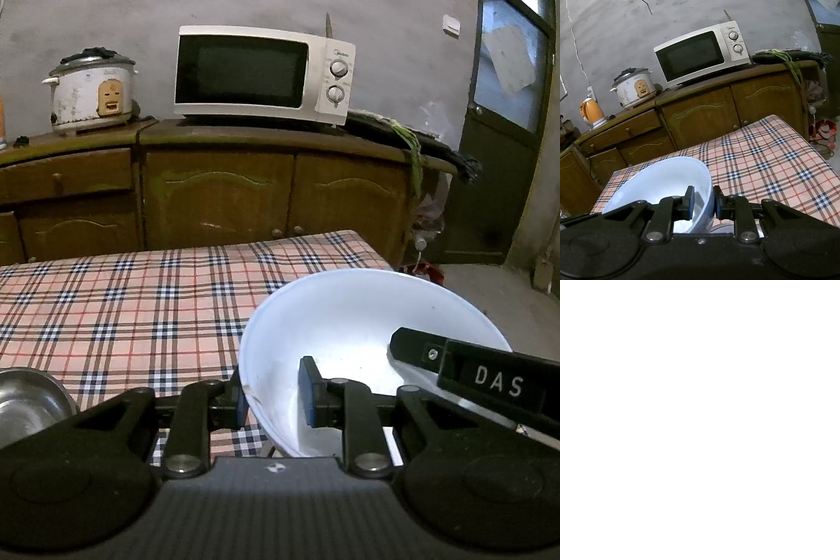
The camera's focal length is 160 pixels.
**Question:** I'd like the distance from the camera to the bowl at (661, 181).
a: 357 millimetres b: 174 millimetres
**Answer:** b

**Question:** Is the surface at (715, 164) or the surface at (773, 223) the nearer one?
a: the surface at (773, 223) b: the surface at (715, 164)
**Answer:** a

**Question:** Depth of the surface at (794, 182) from the viewer?
a: 368 millimetres b: 614 millimetres
**Answer:** a

**Question:** Which is farther out, the surface at (720, 123) or the surface at (655, 93)?
a: the surface at (655, 93) b: the surface at (720, 123)
**Answer:** a

**Question:** Let me know the depth of the surface at (579, 155).
a: 480 millimetres b: 1007 millimetres c: 229 millimetres
**Answer:** b

**Question:** What distance is the surface at (804, 66) from the camera at?
a: 306 millimetres b: 661 millimetres c: 142 millimetres d: 1428 millimetres
**Answer:** b

**Question:** Please compute the straight-line distance between the bowl at (661, 181) and the surface at (579, 155).
a: 589 millimetres b: 1236 millimetres c: 2593 millimetres d: 281 millimetres
**Answer:** b

